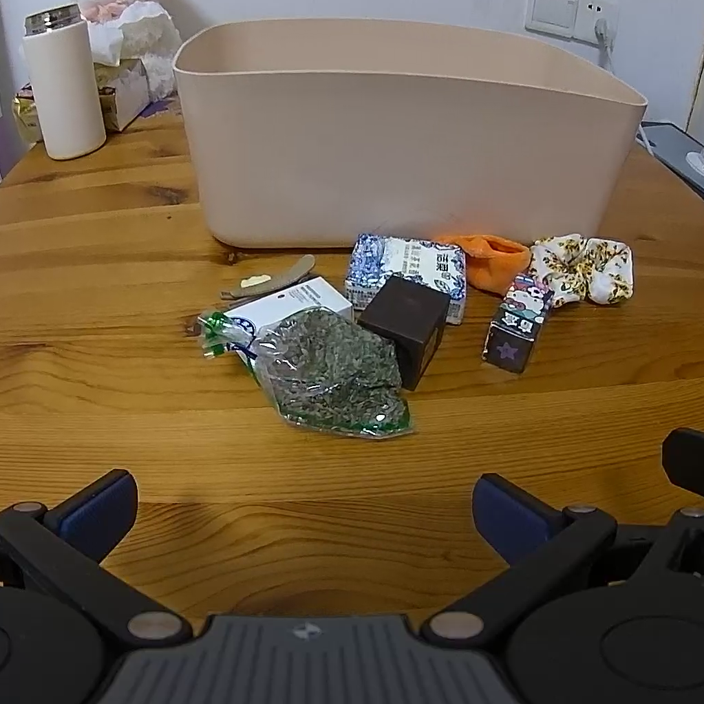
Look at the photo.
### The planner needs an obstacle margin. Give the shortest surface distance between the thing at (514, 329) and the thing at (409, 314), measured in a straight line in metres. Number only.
0.023

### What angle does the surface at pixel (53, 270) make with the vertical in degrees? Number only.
90

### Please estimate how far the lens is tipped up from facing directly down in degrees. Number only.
45

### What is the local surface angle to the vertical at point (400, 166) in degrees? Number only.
5

